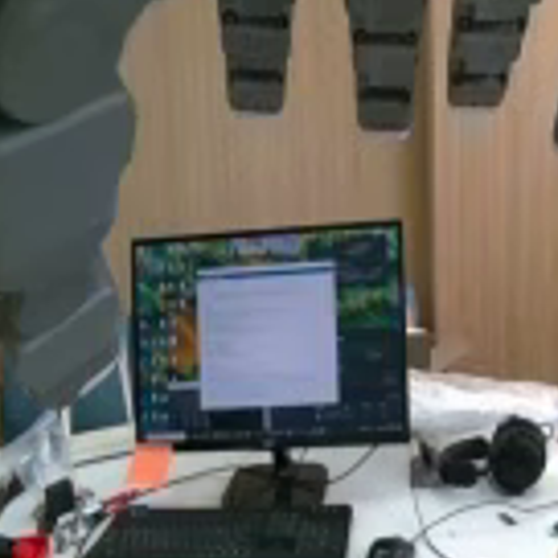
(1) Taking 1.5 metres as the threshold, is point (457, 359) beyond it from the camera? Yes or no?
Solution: yes
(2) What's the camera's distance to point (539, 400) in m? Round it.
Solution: 1.2
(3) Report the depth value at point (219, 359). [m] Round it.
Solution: 1.1
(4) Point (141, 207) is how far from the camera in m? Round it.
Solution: 2.7
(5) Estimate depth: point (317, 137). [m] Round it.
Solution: 2.6
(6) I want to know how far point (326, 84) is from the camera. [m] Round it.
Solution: 2.6
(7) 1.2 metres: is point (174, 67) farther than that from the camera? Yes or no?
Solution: yes
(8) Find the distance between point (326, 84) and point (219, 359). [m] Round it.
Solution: 1.7
